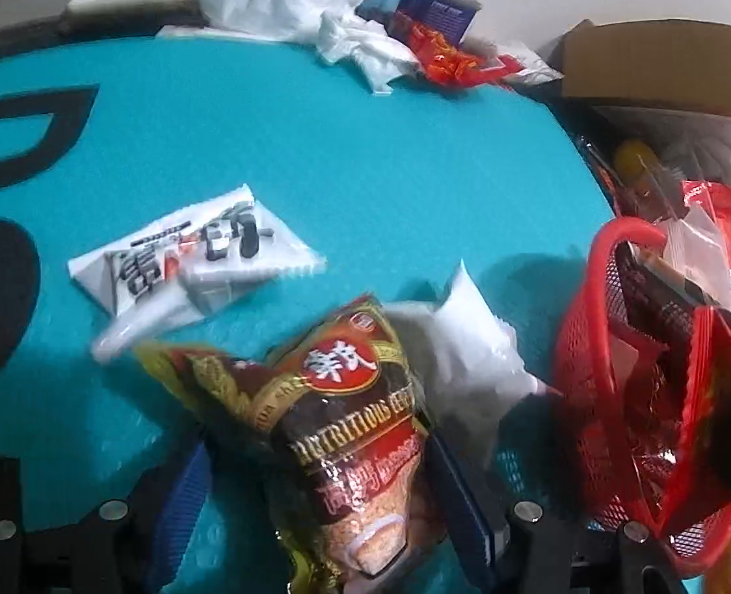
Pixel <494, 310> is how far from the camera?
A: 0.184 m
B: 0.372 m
A
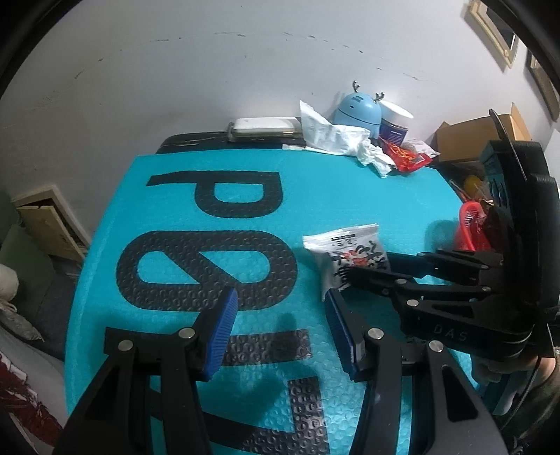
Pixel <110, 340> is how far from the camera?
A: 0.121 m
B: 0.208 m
A
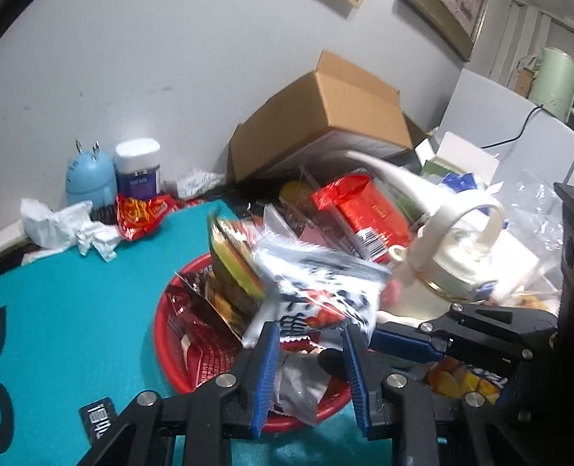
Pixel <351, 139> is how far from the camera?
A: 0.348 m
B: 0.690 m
A
